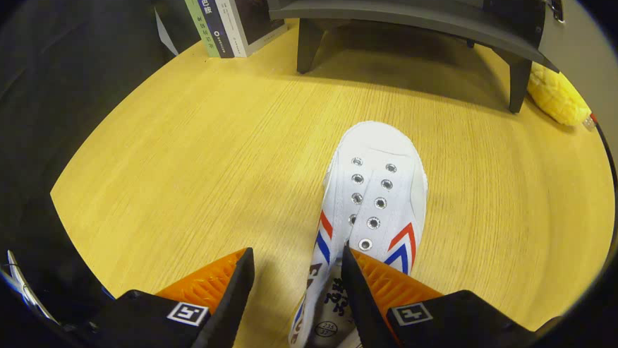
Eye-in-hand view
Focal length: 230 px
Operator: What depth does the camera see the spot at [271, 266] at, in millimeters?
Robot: 176 mm
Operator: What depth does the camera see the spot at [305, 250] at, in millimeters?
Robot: 180 mm
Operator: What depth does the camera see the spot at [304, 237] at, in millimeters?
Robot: 185 mm
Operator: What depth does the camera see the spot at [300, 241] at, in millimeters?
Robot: 184 mm
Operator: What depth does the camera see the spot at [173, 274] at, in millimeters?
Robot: 177 mm
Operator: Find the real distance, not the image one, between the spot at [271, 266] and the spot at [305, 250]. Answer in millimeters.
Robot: 33 mm
